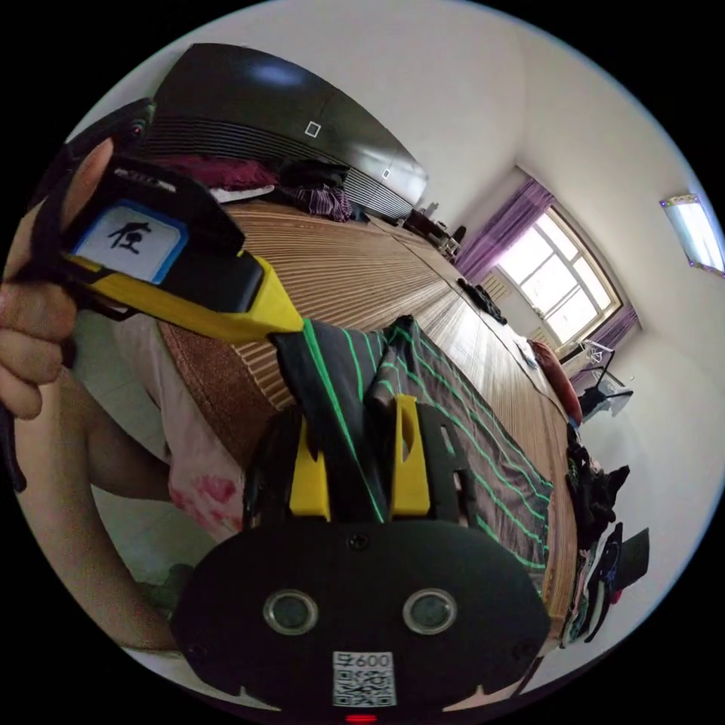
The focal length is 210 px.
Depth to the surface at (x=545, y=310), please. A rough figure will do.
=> approximately 3.25 m
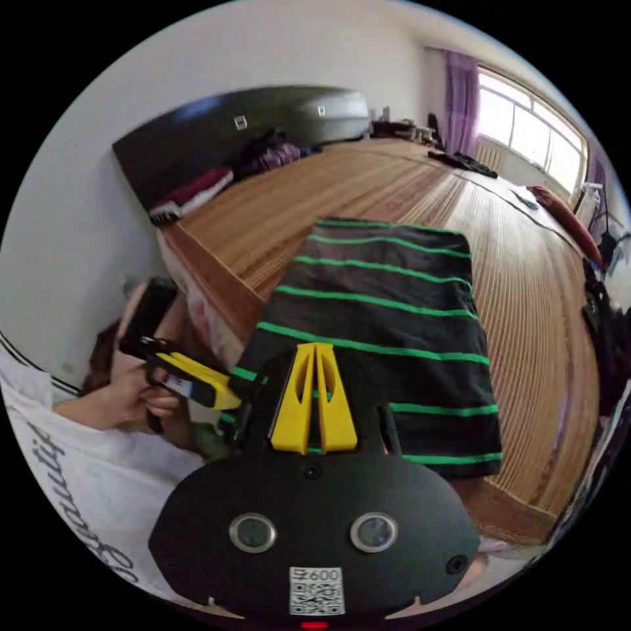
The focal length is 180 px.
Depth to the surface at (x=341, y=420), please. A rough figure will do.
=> approximately 0.07 m
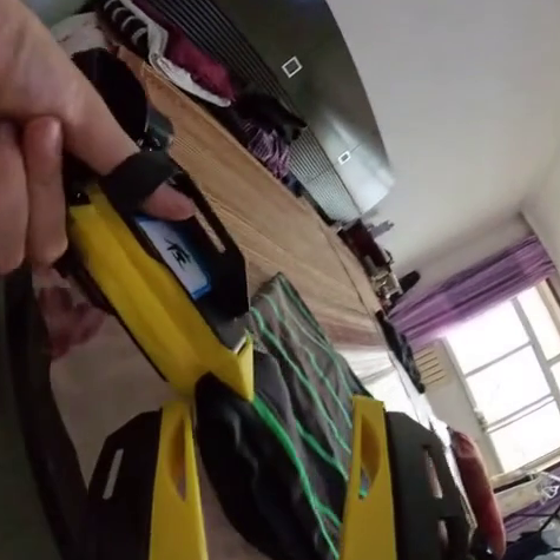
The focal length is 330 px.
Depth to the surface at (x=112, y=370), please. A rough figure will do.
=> approximately 0.26 m
